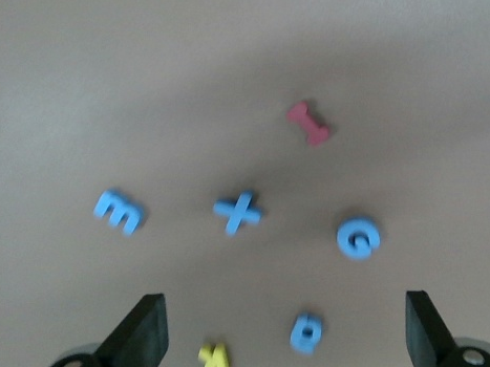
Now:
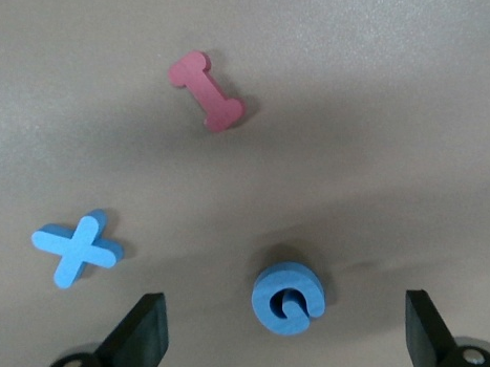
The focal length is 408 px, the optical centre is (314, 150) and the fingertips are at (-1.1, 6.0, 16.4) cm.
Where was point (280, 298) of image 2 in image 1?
[353, 237]
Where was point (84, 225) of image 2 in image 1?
[242, 199]
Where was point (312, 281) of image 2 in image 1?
[372, 227]
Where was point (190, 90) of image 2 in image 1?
[298, 123]
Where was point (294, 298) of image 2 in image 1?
[362, 237]
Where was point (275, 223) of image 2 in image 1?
[348, 194]
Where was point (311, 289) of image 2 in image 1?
[371, 232]
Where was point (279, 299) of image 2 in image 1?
[353, 237]
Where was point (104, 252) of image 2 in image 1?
[253, 213]
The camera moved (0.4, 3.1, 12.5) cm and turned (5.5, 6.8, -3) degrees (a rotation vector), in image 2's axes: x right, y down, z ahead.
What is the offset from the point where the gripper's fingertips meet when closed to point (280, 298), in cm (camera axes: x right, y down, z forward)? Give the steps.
In image 1: (353, 237)
Lens distortion: small
Corrected for the turn = (353, 237) rotated by (-5.5, -6.8, 3) degrees = (299, 279)
Disparity in x = 299 - 280 = 19 px
Pixels from centre = 299 - 314 = -15 px
Depth = (focal length * move right - pixels from centre * move ahead) / disparity = (408 * 0.4 - (-15) * 12.5) / 19 = (163.2 - (-187.5)) / 19 = 350.7 / 19 = 18.5 cm
Right of the camera = (x - centre x) * depth / focal length = (280 - 314) * 18.5 / 408 = -1.5 cm
Down from the camera = (y - centre y) * depth / focal length = (298 - 150) * 18.5 / 408 = 6.7 cm
Offset = (right, down, depth) - fingertips = (-1.5, 6.7, 18.5) - (-1.1, 6.0, 16.4) = (-0.4, 0.7, 2.1) cm
If I closed now, would that point be between the fingertips? no
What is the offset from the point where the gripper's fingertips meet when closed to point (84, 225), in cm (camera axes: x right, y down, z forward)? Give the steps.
In image 1: (242, 199)
Lens distortion: small
Corrected for the turn = (242, 199) rotated by (-5.5, -6.8, 3) degrees = (185, 236)
Disparity in x = 185 - 84 = 101 px
Pixels from centre = 185 - 314 = -129 px
Depth = (focal length * move right - pixels from centre * move ahead) / disparity = (408 * 0.4 - (-129) * 12.5) / 101 = (163.2 - (-1612.5)) / 101 = 1775.7 / 101 = 17.6 cm
Right of the camera: about -10.1 cm
Down from the camera: about 3.3 cm
Offset = (right, down, depth) - fingertips = (-10.1, 3.3, 17.6) - (-1.1, 6.0, 16.4) = (-9.0, -2.7, 1.2) cm
If I closed now, would that point be between the fingertips? no
